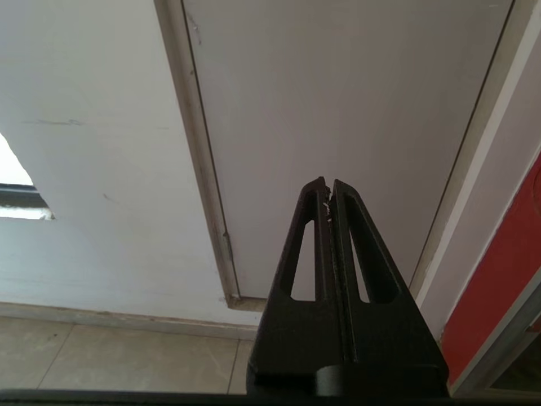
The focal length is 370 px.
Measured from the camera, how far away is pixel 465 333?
0.934 m

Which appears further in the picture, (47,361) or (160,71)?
(47,361)

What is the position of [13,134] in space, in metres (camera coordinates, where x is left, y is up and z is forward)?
(0.555, 0.148, 0.858)

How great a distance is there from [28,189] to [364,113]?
3.007 ft

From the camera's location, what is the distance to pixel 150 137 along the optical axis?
80.2 centimetres

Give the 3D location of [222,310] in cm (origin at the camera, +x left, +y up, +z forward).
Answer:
(15.0, -34.3, 120.4)

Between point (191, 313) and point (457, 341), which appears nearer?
point (457, 341)

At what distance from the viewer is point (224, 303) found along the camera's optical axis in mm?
1177

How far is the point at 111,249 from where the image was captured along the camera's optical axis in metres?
1.083

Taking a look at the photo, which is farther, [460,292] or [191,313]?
[191,313]

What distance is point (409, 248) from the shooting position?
944 mm

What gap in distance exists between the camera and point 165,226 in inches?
38.66

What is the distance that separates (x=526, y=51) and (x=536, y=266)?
37.5 cm

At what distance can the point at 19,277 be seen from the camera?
125.9 cm

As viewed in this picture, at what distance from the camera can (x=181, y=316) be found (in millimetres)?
1263

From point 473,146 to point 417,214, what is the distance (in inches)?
8.10

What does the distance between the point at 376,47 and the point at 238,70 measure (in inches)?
9.84

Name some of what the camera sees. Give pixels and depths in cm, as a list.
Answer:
- tiled floor [75,361]: 127.6 cm
